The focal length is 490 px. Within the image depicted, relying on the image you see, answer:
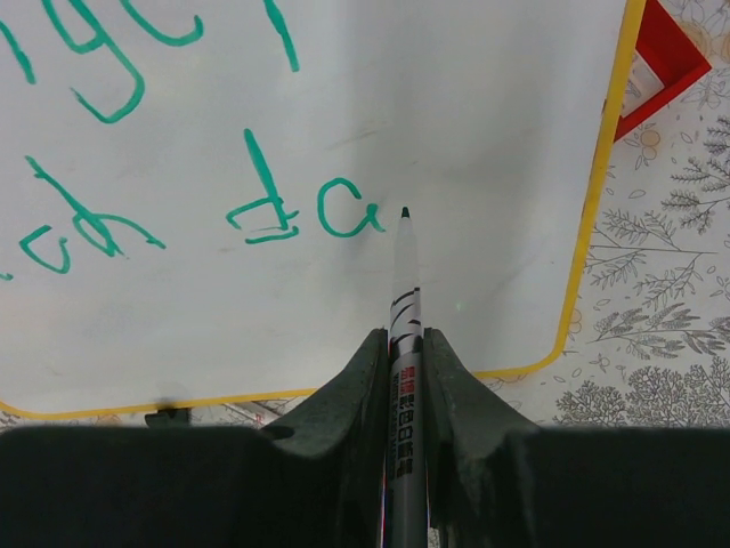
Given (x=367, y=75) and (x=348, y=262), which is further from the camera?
(x=348, y=262)

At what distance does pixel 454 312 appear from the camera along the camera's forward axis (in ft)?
0.850

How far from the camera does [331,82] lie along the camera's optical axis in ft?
0.571

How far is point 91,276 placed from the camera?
0.801 feet

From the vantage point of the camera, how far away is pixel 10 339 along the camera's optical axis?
0.912ft

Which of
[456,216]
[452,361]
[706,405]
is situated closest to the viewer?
[452,361]

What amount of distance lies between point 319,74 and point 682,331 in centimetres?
28.4

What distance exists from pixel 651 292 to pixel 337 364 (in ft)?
0.694

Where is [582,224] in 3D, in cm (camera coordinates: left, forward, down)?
(-9.9, 21.6, -2.2)

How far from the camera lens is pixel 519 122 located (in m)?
0.182

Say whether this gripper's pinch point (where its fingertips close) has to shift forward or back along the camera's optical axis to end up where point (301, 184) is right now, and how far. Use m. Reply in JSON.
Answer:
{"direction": "forward", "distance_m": 0.056}

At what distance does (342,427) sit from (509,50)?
5.61 inches

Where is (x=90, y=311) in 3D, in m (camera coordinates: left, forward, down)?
(0.139, 0.262, 0.019)

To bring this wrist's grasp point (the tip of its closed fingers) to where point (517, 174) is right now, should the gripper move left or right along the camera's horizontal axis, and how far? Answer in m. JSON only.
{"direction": "right", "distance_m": 0.050}

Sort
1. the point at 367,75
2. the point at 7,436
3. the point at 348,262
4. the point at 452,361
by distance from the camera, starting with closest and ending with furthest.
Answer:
the point at 7,436, the point at 452,361, the point at 367,75, the point at 348,262

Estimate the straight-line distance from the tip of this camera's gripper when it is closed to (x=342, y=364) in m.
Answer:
0.150

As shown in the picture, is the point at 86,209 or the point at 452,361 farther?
the point at 86,209

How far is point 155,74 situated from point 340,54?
0.208 feet

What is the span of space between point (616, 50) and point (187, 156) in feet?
0.530

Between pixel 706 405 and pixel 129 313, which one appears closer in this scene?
pixel 129 313

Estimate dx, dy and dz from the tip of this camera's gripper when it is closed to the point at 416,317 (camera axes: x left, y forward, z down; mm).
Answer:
(-3, -3, -7)

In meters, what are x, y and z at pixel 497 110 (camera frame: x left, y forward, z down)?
(-0.049, 0.179, -0.061)

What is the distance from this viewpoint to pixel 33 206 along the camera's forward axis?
0.215 m

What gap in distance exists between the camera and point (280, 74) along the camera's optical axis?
17.3 centimetres

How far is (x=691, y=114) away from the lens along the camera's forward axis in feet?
1.025

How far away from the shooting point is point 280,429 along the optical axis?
0.249ft

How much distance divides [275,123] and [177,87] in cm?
3.4
